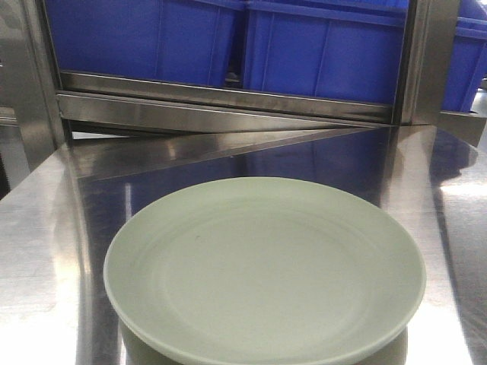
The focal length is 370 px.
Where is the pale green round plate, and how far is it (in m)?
(240, 270), 0.286 m
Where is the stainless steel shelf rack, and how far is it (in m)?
(125, 140), 0.668 m
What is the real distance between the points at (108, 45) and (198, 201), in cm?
45.1
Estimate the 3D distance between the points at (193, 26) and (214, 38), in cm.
4.2
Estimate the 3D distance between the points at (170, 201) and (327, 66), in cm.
46.1
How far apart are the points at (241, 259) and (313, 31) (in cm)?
50.3
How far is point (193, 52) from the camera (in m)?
0.708
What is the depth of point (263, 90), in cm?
68.4
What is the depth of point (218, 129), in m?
0.629
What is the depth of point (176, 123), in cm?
61.8
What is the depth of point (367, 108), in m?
0.693
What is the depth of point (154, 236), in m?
0.324
